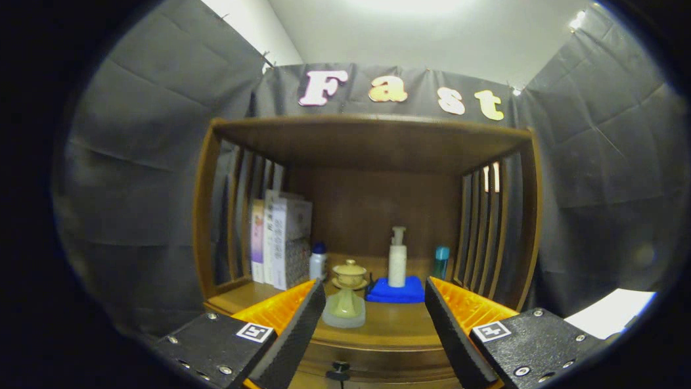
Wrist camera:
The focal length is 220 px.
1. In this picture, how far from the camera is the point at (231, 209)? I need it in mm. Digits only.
404
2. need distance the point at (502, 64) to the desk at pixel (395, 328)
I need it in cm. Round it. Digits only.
282
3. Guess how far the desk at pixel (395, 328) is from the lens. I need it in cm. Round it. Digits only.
30
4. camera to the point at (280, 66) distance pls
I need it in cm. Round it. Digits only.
123
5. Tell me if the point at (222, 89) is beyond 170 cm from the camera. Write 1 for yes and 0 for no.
0
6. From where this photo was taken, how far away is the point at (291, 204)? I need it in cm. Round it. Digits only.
48
